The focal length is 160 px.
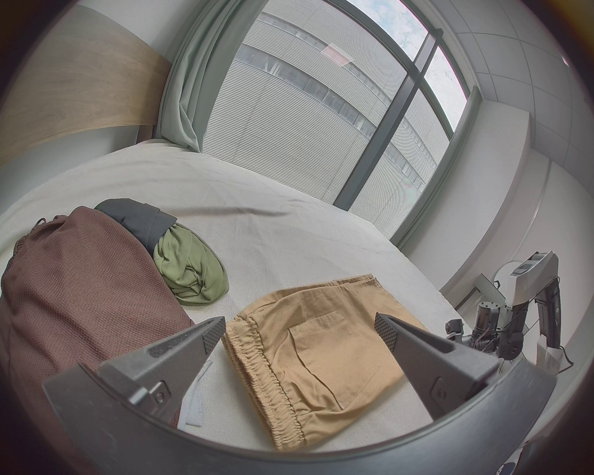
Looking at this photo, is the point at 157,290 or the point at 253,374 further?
the point at 157,290

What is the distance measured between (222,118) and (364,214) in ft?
4.94

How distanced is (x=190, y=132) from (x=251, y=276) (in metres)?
0.97

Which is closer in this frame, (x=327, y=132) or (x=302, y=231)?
(x=302, y=231)

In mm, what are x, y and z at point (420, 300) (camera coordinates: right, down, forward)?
(534, 267, 557)

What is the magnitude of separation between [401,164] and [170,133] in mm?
1925

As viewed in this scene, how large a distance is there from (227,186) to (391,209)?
5.707 ft

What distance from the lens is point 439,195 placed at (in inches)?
60.12

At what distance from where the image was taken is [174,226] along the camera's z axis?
0.24 m

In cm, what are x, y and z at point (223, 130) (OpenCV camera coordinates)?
(-47.6, -69.6, 86.5)

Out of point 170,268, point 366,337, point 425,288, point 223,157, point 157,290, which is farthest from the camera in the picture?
point 223,157

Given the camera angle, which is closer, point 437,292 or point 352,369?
point 352,369

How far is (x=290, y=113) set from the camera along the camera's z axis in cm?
94.1

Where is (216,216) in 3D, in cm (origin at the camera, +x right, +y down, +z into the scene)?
(-20.4, -5.5, 37.6)

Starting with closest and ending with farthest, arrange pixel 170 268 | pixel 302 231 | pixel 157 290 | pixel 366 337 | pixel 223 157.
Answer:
1. pixel 157 290
2. pixel 170 268
3. pixel 366 337
4. pixel 302 231
5. pixel 223 157

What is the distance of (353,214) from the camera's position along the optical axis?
1.54 m

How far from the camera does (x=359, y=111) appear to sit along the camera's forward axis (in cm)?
107.5

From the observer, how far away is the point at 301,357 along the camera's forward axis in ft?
0.55

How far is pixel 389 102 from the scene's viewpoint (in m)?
1.08

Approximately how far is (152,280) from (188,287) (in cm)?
4.9

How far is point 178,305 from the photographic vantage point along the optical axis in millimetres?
165

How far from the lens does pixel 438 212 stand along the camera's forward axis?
5.036 feet

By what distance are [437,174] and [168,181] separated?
2382 millimetres
